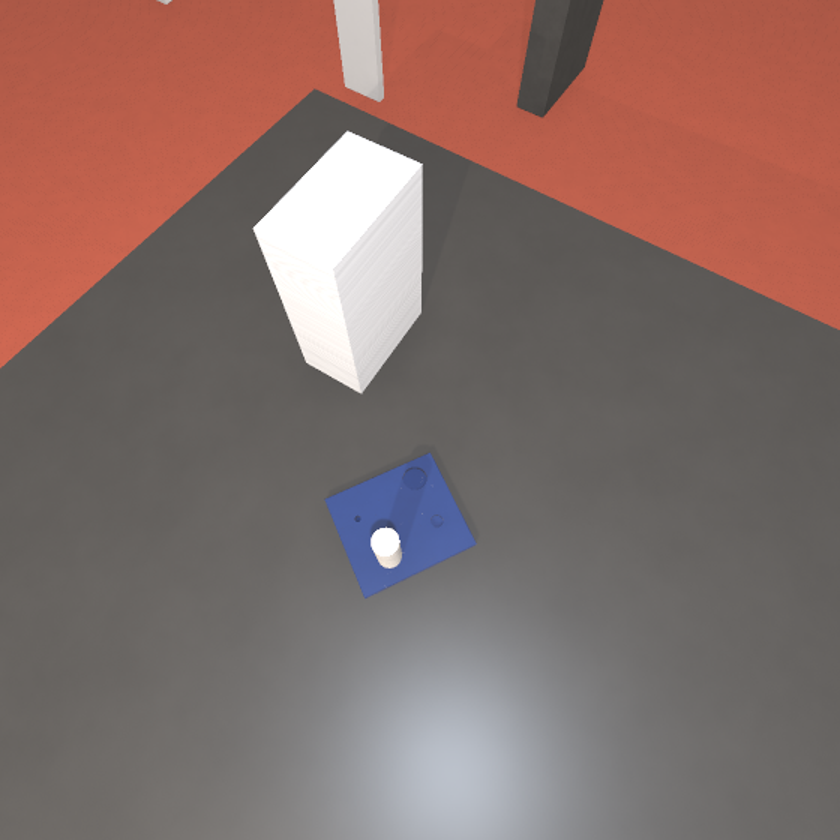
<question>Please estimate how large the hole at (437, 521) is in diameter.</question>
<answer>1.1 cm</answer>
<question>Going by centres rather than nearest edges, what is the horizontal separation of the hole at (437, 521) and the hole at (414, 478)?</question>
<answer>4.2 cm</answer>
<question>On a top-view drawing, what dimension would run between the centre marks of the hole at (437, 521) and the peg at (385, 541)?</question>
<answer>4.9 cm</answer>
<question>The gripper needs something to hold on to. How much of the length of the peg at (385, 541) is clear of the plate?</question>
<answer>6.0 cm</answer>
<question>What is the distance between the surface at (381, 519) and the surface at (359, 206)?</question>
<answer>24.6 cm</answer>
